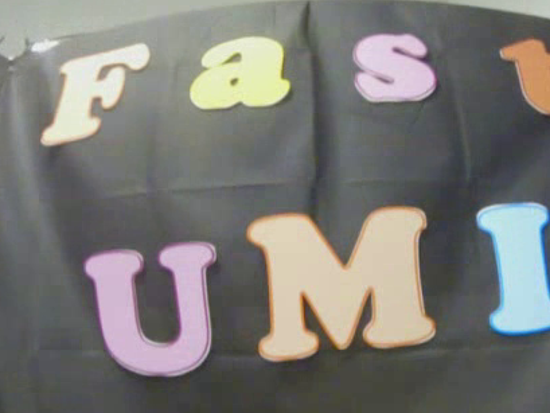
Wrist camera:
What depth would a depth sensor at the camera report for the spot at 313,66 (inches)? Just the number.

41.5

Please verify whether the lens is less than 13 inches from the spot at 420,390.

no

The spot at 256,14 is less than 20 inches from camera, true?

no

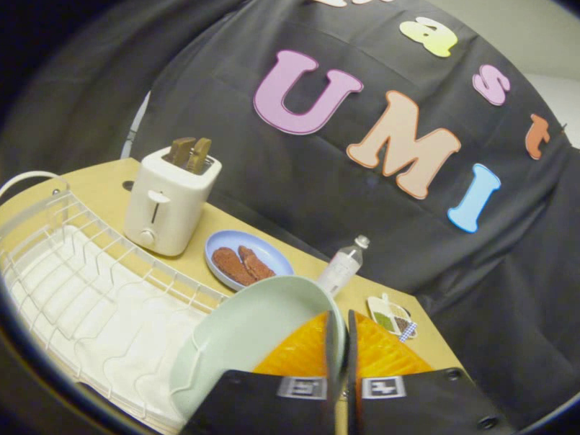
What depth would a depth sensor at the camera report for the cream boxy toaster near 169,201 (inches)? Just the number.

14.7

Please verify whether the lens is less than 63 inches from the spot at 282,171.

yes

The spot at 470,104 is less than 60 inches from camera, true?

yes

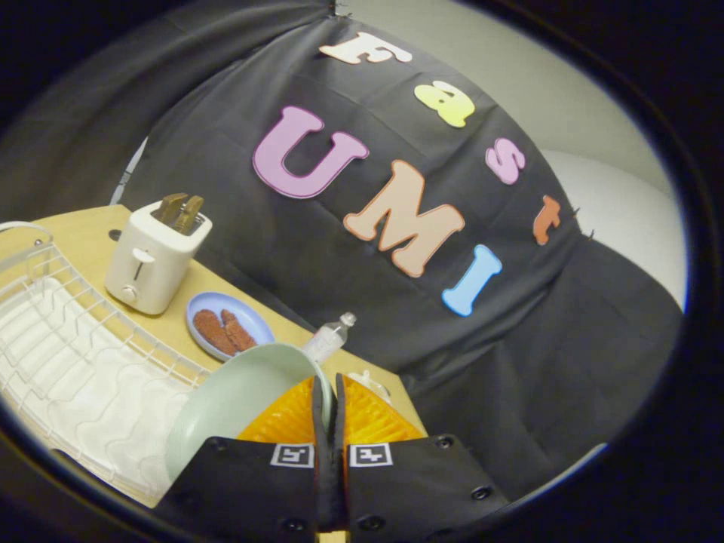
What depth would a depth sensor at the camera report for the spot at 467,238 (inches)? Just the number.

35.2

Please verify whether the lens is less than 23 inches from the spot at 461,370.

no

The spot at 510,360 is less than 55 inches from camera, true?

yes

